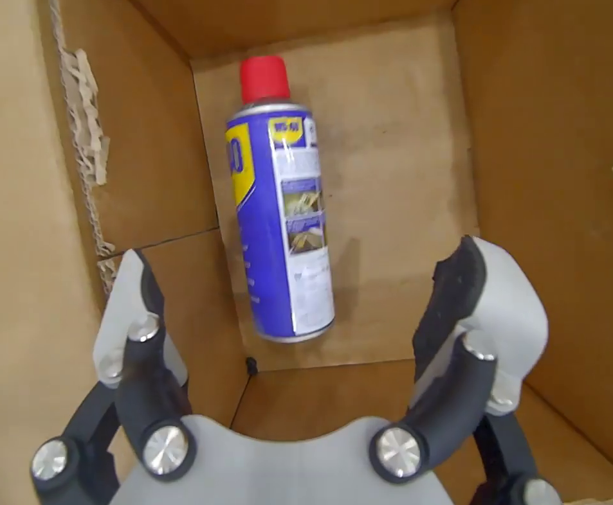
### Tell me the distance from the camera to the box at pixel (538, 105). (in cm) Return JSON.
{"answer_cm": 16.3}

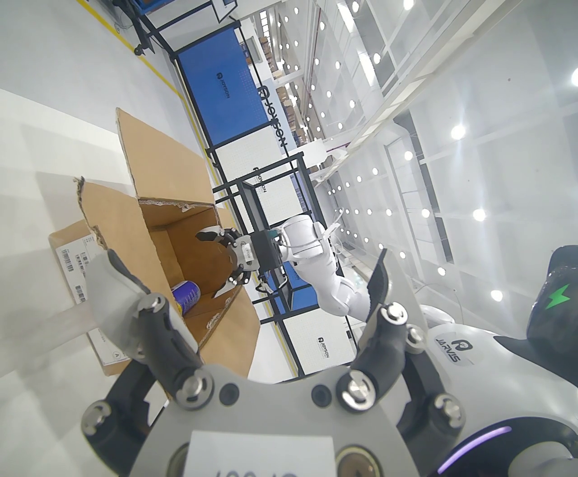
### Tell me the distance from the camera to pixel (311, 156). (in cm) Return JSON.
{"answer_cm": 489.2}

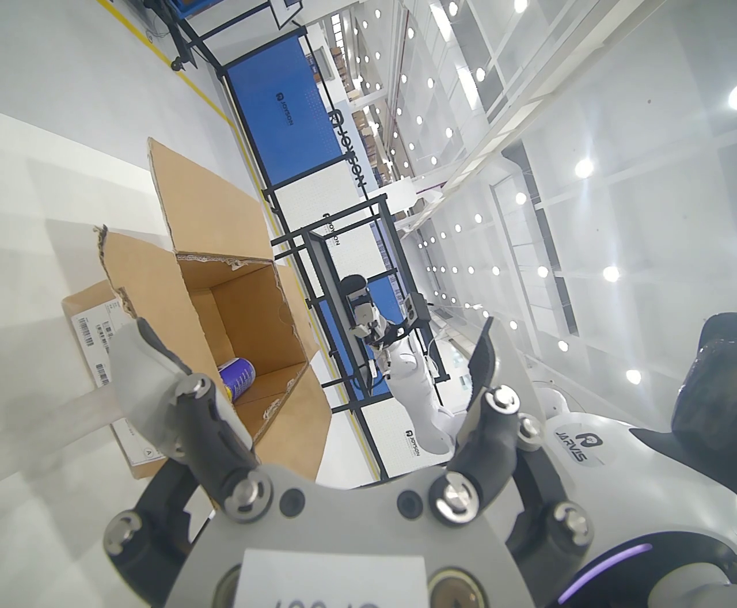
### Tell me the distance from the camera to the can at pixel (237, 373). (in cm) Return JSON.
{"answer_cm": 48.0}

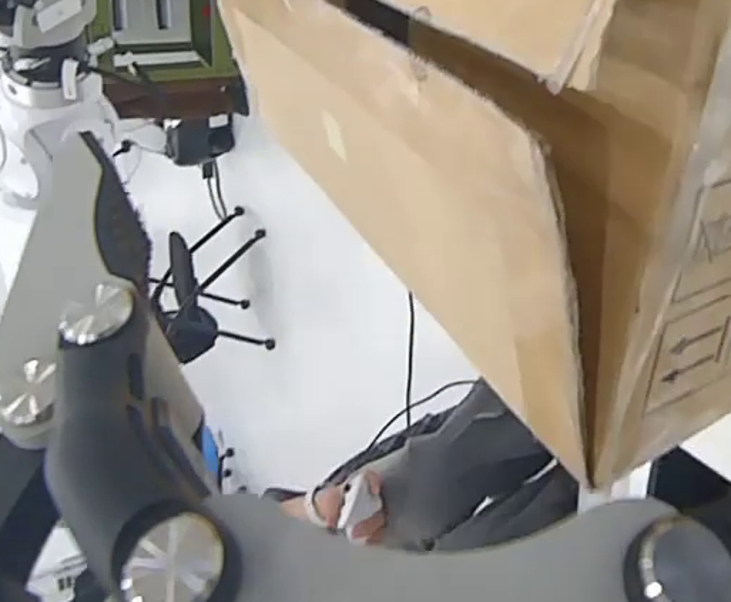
### Tell me the distance from the camera to pixel (195, 255). (in cm) Return JSON.
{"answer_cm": 406.1}

